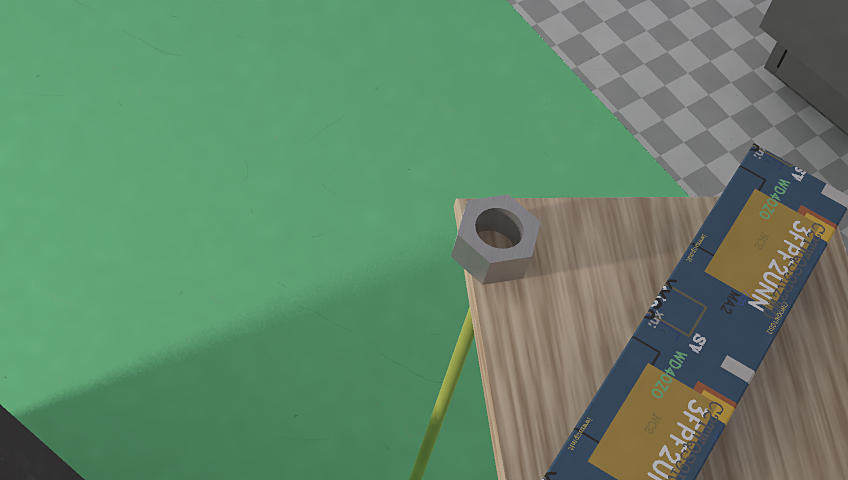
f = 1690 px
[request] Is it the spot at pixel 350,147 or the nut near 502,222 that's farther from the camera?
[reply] spot at pixel 350,147
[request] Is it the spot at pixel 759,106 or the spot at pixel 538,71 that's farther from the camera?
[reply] spot at pixel 759,106
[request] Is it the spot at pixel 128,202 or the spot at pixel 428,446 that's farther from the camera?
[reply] spot at pixel 128,202
